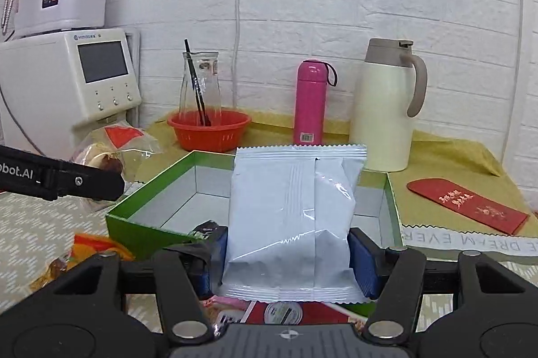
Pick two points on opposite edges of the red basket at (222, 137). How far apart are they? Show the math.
Real span ≈ 14.7 cm
Edges: (175, 134), (245, 128)
Span in the image = √((245 − 175)² + (134 − 128)²) = 70 px
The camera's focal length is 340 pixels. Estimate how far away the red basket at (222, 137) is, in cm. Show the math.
Depth = focal length × real span / span in the image = 340 × 14.7 / 70 = 71.4 cm
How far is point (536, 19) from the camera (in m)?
0.571
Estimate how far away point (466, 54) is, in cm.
64.8
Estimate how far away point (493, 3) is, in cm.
59.5
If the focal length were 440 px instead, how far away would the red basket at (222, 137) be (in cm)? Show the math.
Depth = focal length × real span / span in the image = 440 × 14.7 / 70 = 92.4 cm
